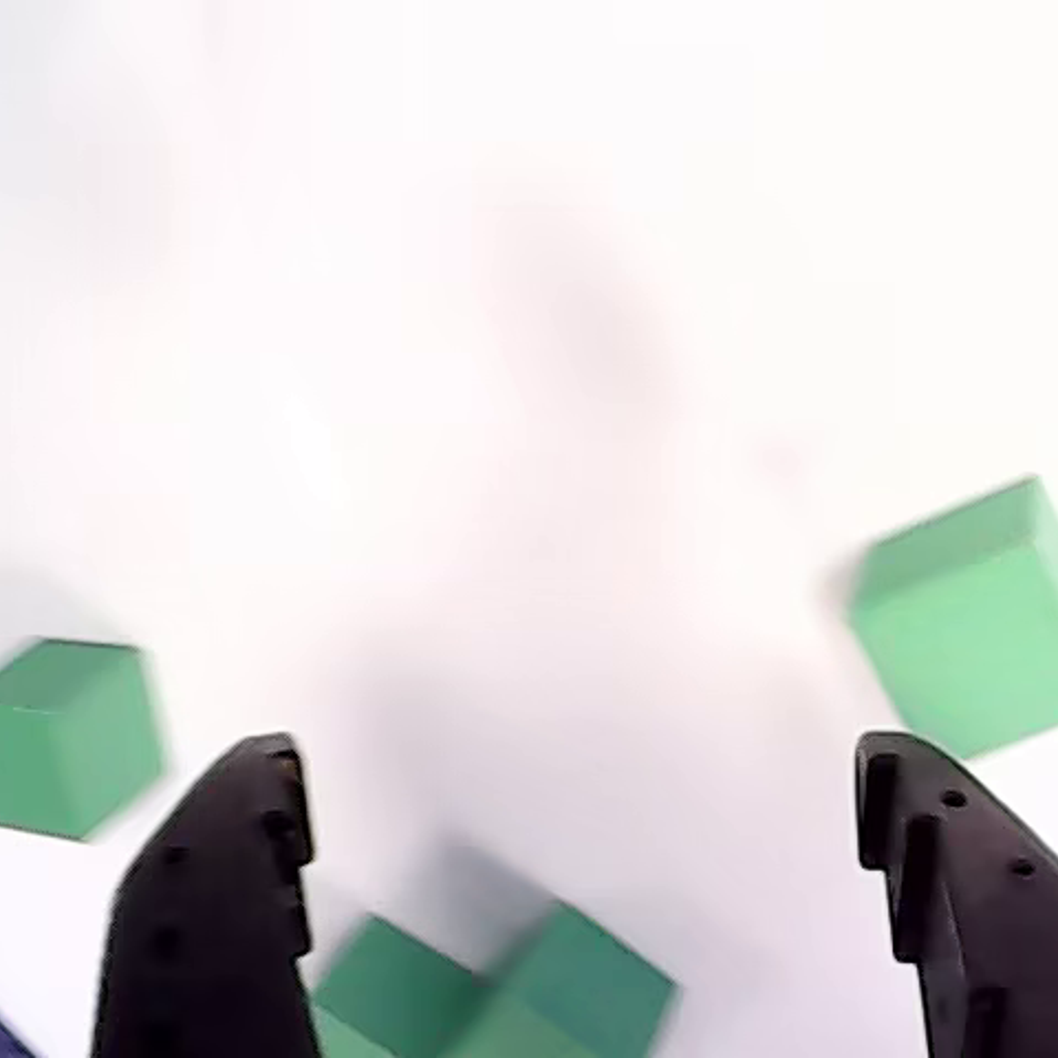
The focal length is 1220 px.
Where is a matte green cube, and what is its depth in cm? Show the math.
Location: (977, 618)
Edges: (932, 518), (1029, 736)
Size in pixels = √((1029 - 932)² + (736 - 518)²) = 239 px
Real size ≈ 2.7 cm
Distance = focal length · real size / size in pixels = 1220 · 2.7 / 239 = 13.8 cm
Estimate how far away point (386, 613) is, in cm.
16.4
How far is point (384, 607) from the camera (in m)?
0.16
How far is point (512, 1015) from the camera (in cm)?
15.4
